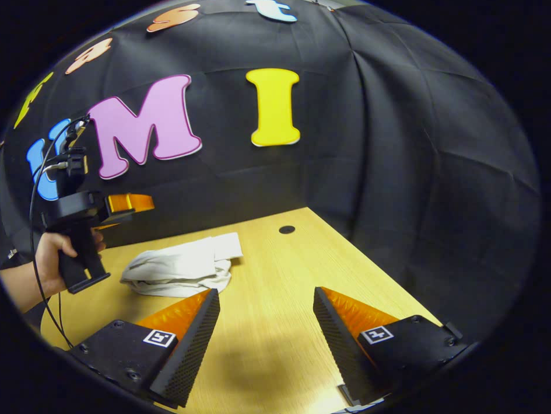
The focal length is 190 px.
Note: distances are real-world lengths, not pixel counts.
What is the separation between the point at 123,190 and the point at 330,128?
2.499 ft

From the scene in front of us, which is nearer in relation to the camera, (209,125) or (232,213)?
(209,125)

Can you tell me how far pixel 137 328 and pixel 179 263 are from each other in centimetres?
42.4

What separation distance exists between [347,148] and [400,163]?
0.211 meters

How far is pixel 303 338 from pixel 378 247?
1.938ft

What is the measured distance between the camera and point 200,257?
0.445 meters

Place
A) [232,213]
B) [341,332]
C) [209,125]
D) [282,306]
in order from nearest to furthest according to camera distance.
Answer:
[341,332] → [282,306] → [209,125] → [232,213]

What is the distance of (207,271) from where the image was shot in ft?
1.335

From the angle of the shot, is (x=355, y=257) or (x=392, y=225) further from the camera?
(x=392, y=225)

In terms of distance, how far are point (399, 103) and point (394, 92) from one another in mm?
53

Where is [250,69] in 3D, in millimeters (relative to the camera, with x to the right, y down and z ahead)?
(-69, -498, 437)

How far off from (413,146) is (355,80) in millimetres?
356

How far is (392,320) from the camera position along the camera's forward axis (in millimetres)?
76

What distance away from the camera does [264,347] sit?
23.7cm

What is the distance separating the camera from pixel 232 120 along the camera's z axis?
0.505 meters

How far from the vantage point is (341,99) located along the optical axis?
557 mm

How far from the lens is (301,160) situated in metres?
0.645

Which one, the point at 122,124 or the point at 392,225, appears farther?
the point at 392,225

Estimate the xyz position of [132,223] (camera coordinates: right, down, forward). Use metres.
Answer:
(-0.542, 0.067, 0.555)

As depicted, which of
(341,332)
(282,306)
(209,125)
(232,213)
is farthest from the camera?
(232,213)

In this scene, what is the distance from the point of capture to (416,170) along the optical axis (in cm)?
51.5

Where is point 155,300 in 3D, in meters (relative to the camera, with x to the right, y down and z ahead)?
(-0.303, 0.270, 0.348)

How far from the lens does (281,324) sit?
285 mm
